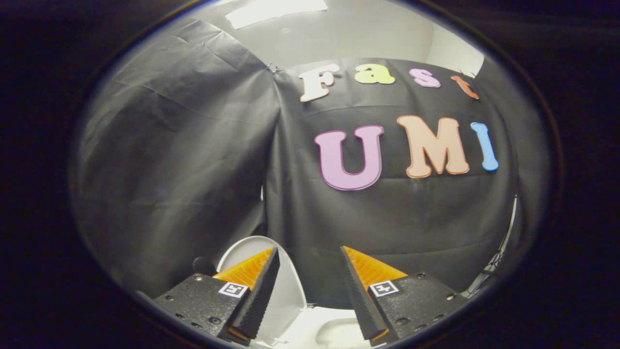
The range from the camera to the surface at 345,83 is 30.4 inches.
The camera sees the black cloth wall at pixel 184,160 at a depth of 15.2 inches.
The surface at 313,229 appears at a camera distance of 25.4 inches.
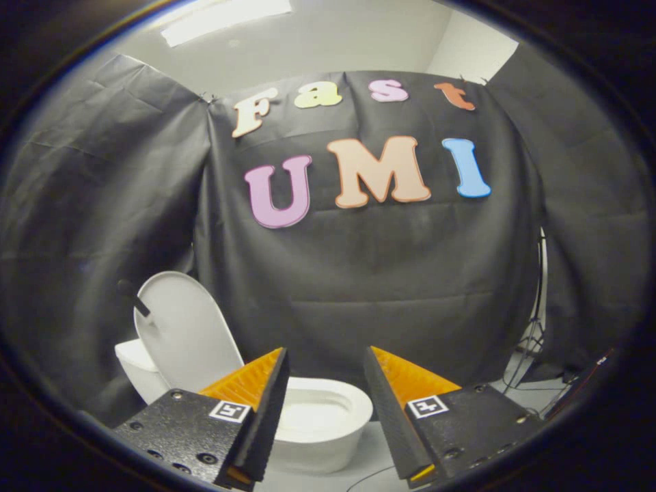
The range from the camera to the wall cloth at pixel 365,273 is 28.4 inches.
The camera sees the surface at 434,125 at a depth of 28.7 inches.
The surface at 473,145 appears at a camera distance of 26.9 inches.
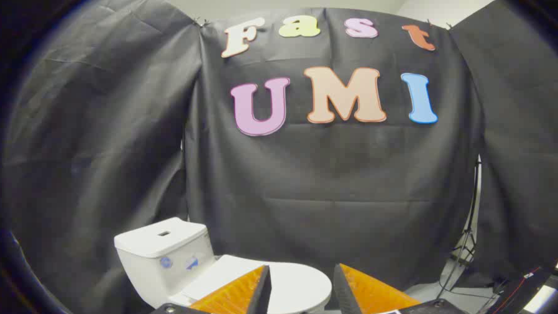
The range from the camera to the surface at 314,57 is 35.5 inches.
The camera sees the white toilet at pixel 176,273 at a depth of 18.2 inches.
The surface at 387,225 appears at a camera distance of 27.8 inches.
